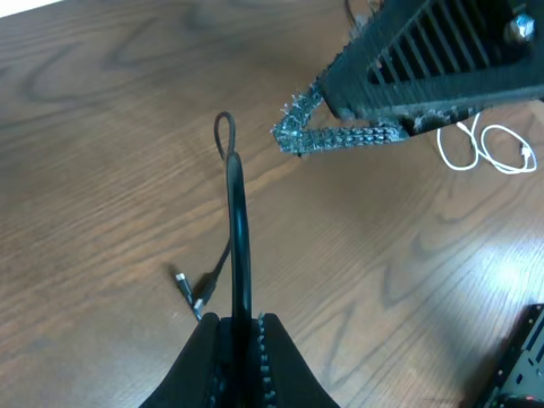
What's the distance between the spot at [35, 28] and the spot at [160, 243]?
Options: 16.9 cm | 30.4 cm | 5.2 cm | 9.4 cm
30.4 cm
From where this photo was taken, how far away is the spot at [160, 243]?
Options: 40.3 cm | 190.9 cm | 87.7 cm
40.3 cm
Compute the depth of the spot at [20, 133] in camera coordinates.
Options: 37.8 cm | 18.8 cm
37.8 cm
